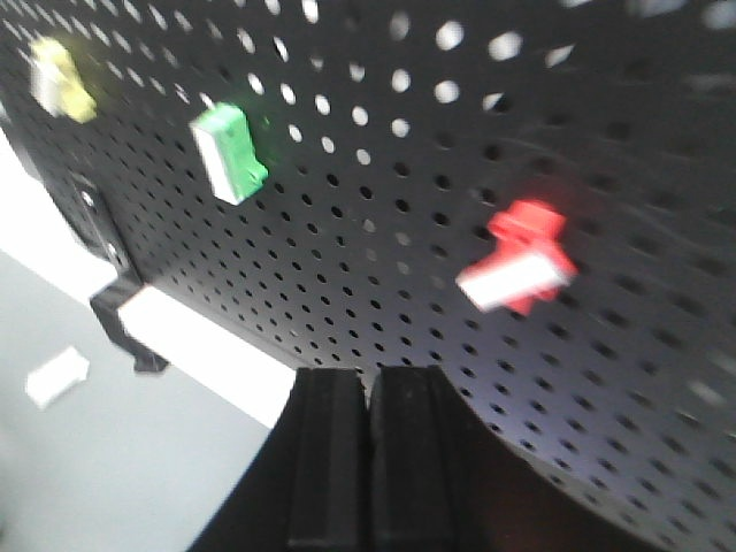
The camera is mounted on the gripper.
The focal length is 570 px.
true distance the surface at (114, 28) to the surface at (54, 21)	5.8 cm
distance to the surface at (114, 28) minus distance to the red switch @ (520, 262)	8.5 cm
the surface at (353, 322) range from camera	29.4 cm
the surface at (237, 36) to the red switch @ (520, 262) straight line	14.0 cm
